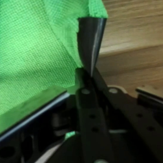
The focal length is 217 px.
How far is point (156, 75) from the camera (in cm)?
21.6
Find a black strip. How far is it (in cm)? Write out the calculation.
Location: (89, 38)
Edges: (78, 43), (100, 47)
Apparent size = sqrt((100 - 78)**2 + (47 - 43)**2) = 22 px
Actual size ~ 1.4 cm
Distance from the camera = focal length * actual size / apparent size = 217 * 1.4 / 22 = 13.8 cm
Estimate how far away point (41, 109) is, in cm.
10.9
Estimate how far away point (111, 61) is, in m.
0.202
